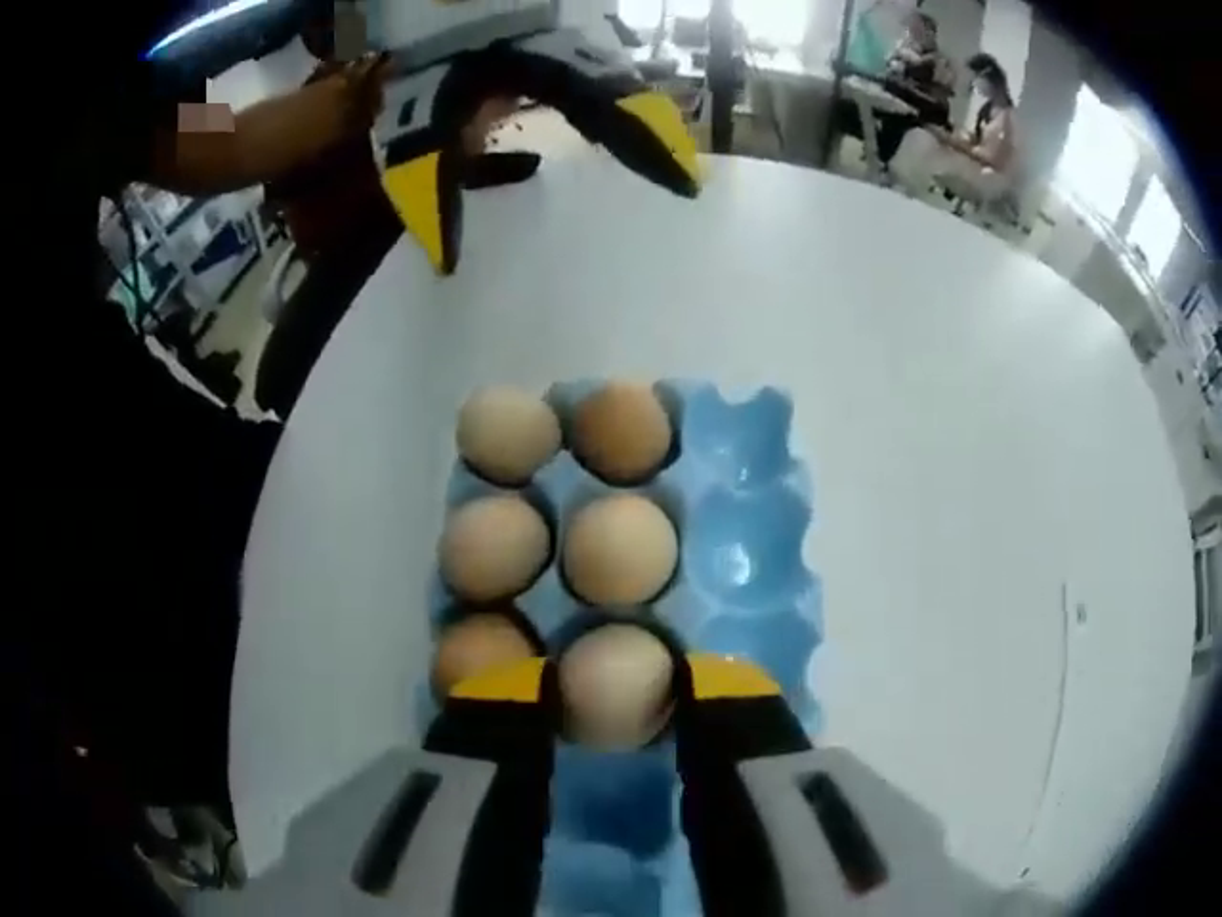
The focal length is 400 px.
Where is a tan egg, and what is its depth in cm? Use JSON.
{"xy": [621, 543], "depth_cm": 12.3}
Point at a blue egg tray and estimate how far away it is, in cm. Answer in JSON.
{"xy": [745, 597], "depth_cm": 13.4}
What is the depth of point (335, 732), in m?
0.138
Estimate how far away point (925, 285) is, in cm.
23.4
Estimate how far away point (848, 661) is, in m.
0.137
